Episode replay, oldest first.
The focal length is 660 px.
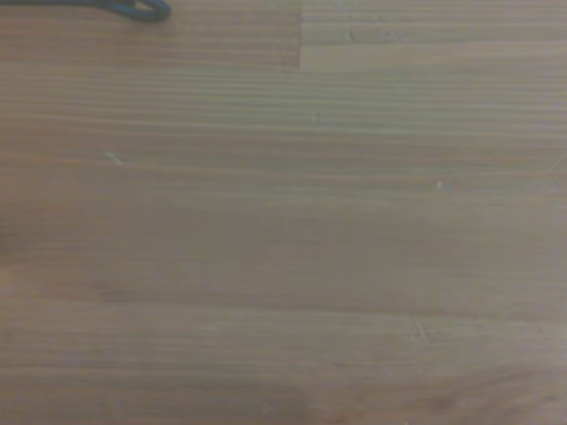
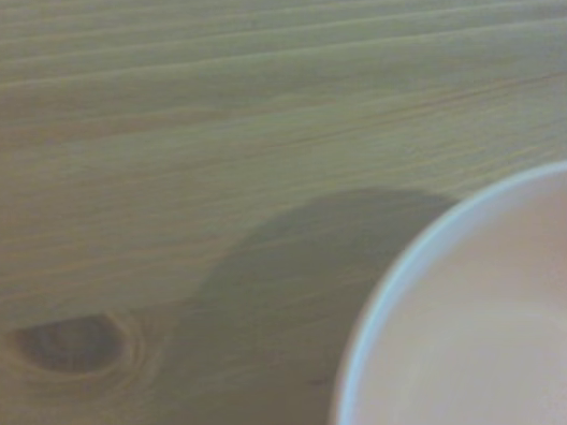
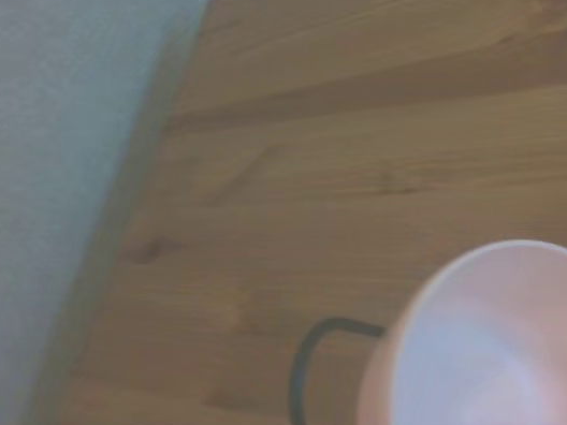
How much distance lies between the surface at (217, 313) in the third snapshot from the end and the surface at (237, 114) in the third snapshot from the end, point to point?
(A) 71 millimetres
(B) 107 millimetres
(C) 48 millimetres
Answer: A
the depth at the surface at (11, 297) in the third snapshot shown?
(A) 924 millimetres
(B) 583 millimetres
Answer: B
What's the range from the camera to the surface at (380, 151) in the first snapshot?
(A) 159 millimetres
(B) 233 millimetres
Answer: B
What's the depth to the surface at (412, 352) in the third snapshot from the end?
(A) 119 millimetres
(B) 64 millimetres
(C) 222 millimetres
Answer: C
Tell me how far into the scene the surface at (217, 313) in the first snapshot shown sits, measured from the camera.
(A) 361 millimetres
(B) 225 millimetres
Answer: B
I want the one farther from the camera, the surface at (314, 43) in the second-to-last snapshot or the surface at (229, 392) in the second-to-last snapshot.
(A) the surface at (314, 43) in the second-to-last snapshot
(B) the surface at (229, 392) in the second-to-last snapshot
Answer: A
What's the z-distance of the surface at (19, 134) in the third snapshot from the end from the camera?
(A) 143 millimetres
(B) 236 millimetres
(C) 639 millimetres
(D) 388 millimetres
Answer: B
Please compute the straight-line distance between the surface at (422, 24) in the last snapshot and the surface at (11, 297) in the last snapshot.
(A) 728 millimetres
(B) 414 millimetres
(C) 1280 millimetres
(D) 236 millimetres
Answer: B
